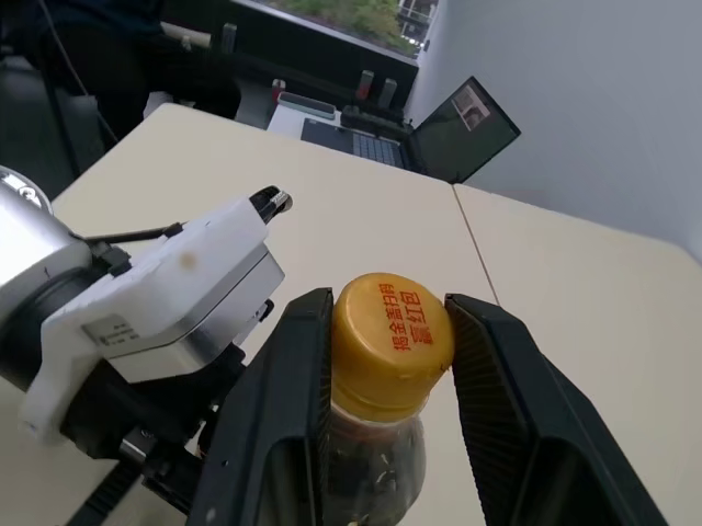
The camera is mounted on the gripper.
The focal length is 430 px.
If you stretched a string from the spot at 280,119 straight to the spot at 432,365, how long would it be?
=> 90.2 cm
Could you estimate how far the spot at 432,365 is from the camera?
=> 8.5 cm
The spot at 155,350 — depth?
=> 10.9 cm
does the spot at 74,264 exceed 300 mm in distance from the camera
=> no
